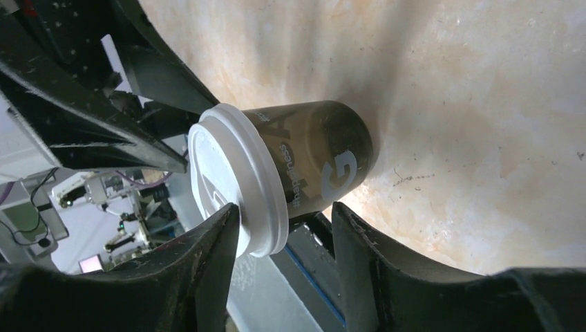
Compared with the jaws, the white lid is off to the left.
The depth of the white lid is 140 millimetres.
Projected onto the approach axis, the distance from the fingertips to the cup @ x=281, y=158 comes to 21 millimetres.
